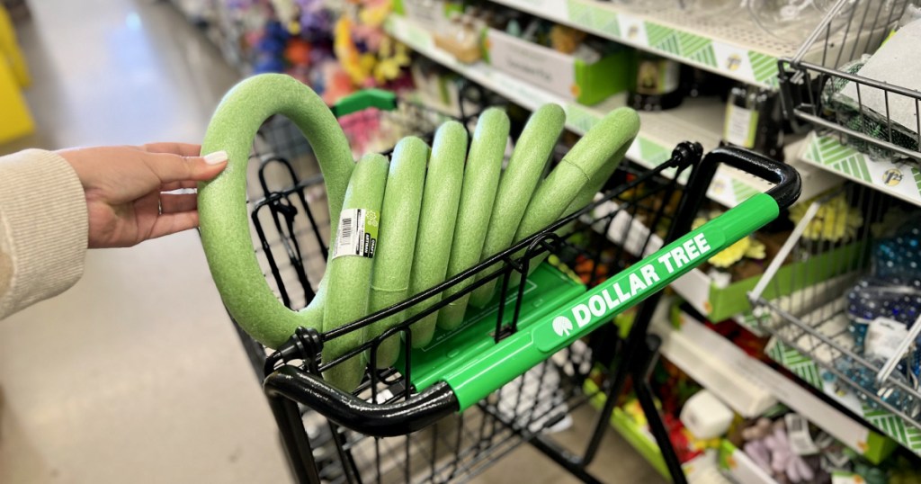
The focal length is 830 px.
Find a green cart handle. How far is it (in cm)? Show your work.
Position in the image: (558, 321)
Edge pixels: (341, 424), (798, 188)
Span in the image = √((798 − 341)² + (424 − 188)²) = 514 px
Actual span ≈ 43.6 cm
Depth = focal length × actual span ÷ span in the image = 830 × 43.6 ÷ 514 = 70.4 cm
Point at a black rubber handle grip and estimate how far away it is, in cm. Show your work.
Position in the image: (362, 409)
Edge pixels: (263, 385), (456, 411)
Span in the image = √((456 − 263)² + (411 − 385)²) = 195 px
Actual span ≈ 15.6 cm
Depth = focal length × actual span ÷ span in the image = 830 × 15.6 ÷ 195 = 66.4 cm
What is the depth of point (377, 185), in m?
0.811
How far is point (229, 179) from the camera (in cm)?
74.9
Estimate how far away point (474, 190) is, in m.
0.809
